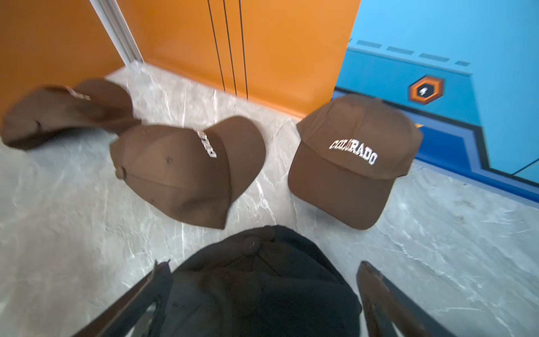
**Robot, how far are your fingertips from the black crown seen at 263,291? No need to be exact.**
My estimate: 1 centimeter.

